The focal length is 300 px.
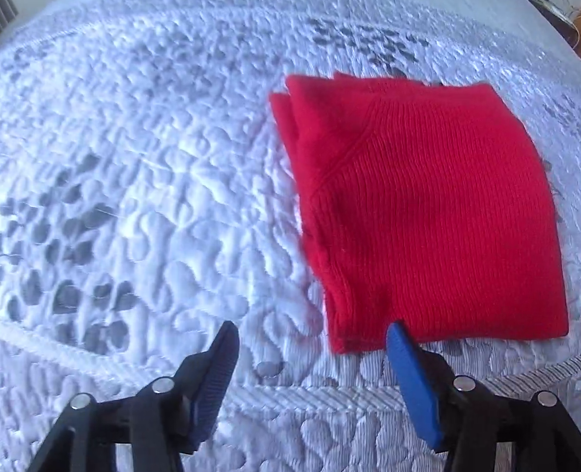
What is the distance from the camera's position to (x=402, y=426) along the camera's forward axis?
0.499ft

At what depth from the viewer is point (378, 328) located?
0.541ft

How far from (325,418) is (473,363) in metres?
0.109

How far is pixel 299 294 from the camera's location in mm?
189

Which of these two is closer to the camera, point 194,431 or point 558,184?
point 194,431

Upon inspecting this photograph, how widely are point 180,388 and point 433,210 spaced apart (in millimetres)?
189

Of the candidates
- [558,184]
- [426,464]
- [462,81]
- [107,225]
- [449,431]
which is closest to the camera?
[449,431]

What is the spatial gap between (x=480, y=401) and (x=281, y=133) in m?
0.228

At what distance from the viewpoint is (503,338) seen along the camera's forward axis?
167mm

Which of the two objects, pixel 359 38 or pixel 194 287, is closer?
pixel 194 287

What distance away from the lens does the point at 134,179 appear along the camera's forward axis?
0.217 meters

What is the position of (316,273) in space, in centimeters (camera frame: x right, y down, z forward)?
(1.6, 2.3, 18.8)

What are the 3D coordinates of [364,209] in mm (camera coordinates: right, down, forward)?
(48, -17, 191)

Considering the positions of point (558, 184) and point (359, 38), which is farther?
point (359, 38)

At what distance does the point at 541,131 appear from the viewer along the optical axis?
0.908 ft

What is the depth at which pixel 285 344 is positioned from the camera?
17.4cm

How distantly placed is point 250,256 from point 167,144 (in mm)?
128

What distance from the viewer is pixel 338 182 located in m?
0.193

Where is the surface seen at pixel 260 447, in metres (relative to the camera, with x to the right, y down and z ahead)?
(-0.020, 0.123, 0.144)

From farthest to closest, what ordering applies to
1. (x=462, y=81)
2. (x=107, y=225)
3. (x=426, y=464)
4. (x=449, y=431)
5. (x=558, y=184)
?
(x=462, y=81) → (x=558, y=184) → (x=107, y=225) → (x=426, y=464) → (x=449, y=431)

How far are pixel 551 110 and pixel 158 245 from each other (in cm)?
53.8

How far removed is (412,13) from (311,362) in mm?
573

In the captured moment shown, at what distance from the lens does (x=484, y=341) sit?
175mm
